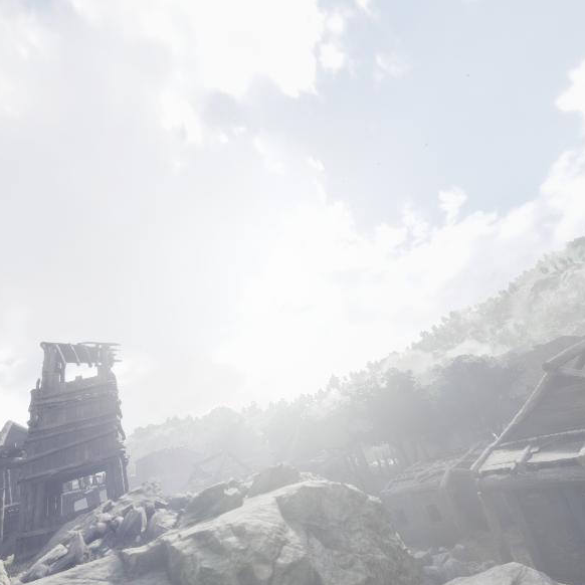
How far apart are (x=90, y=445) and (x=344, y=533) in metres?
12.8

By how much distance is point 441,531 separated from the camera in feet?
66.3

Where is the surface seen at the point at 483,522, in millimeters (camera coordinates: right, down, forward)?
(11993, 14509, 20736)

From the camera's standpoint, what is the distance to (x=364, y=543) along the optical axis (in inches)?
285

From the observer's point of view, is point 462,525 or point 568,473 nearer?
point 568,473

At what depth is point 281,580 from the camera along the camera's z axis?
5.68 metres

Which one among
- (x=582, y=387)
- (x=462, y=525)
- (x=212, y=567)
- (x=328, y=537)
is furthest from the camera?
(x=462, y=525)

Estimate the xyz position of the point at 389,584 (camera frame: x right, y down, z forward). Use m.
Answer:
(2.08, 6.35, 7.10)

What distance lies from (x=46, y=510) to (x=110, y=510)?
6.47 metres

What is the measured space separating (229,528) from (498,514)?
2173cm

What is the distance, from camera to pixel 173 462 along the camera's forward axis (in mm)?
67686

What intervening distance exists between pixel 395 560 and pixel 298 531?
2.65 m

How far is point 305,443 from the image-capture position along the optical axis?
33.4 m

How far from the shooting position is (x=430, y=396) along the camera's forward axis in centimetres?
3932

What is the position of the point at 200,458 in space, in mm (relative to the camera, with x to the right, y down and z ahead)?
(-20873, 37584, 72139)

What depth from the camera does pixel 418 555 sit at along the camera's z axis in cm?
1578

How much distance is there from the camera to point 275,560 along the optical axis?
5.85m

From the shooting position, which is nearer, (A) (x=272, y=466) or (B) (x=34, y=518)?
(A) (x=272, y=466)

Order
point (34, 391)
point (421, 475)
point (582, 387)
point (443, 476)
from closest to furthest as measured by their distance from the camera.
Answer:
1. point (582, 387)
2. point (34, 391)
3. point (443, 476)
4. point (421, 475)

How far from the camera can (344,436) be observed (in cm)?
5091

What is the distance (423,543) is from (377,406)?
19.7 m

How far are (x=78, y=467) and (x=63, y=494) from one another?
8.86m

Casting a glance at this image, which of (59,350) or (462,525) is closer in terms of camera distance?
(59,350)
